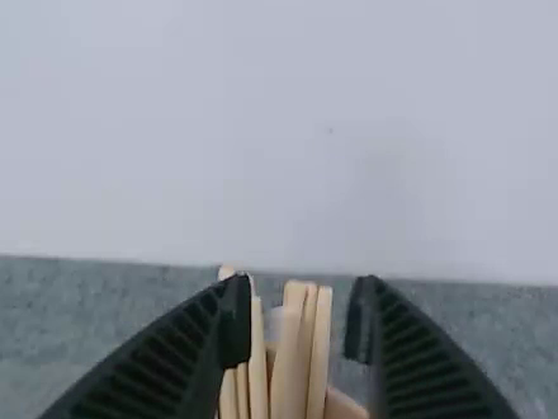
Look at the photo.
* **the wall at x=285, y=27 camera depth (cm):** 33.6
* **viewer distance to the spot at x=58, y=326 (cm):** 39.5
* **distance from the wall at x=285, y=27 to the spot at x=195, y=103 (cm):** 7.7
* **the spot at x=135, y=219 camera depth (cm):** 42.9
* **depth reading for the spot at x=57, y=347 (cm):** 38.2
* **the spot at x=195, y=103 z distance from camera (cm):** 36.9
